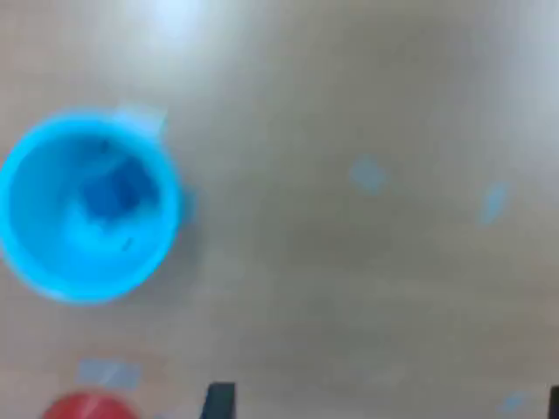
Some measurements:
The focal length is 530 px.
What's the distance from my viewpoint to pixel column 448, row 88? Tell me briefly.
Pixel column 448, row 88 is at a depth of 36.0 centimeters.
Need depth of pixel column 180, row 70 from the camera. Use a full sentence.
The z-distance from the camera to pixel column 180, row 70 is 35.0 centimeters.
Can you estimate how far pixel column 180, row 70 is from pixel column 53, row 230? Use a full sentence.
From pixel column 53, row 230 to pixel column 180, row 70 it is 12.9 centimeters.
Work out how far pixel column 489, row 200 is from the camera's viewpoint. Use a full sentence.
The distance from the camera to pixel column 489, row 200 comes out to 37.8 centimeters.
